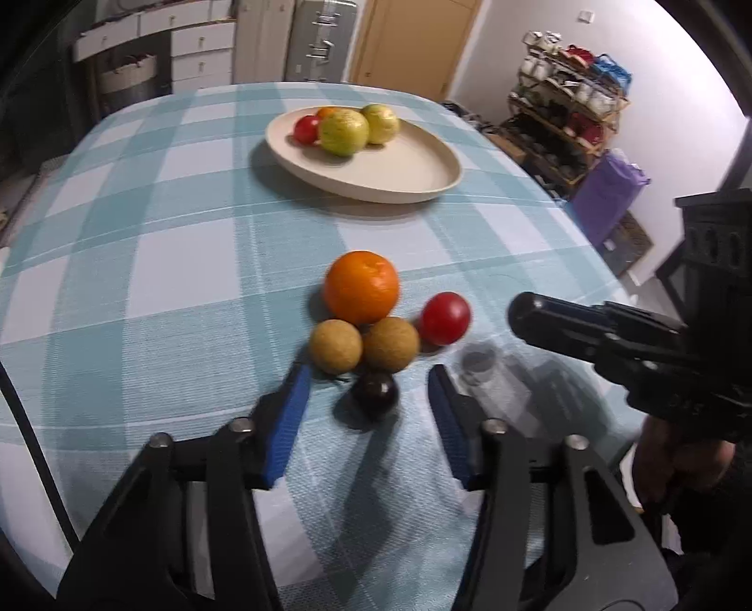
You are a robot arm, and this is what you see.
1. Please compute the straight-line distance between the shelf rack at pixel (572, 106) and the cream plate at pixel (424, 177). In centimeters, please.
My estimate is 159.2 centimeters.
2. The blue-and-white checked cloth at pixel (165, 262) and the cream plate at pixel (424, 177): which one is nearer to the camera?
The blue-and-white checked cloth.
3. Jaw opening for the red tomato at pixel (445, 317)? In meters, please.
Looks like 0.028 meters.
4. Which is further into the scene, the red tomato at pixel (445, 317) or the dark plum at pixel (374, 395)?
The red tomato lies farther out.
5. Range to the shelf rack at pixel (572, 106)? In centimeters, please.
The shelf rack at pixel (572, 106) sits about 103.6 centimeters away.
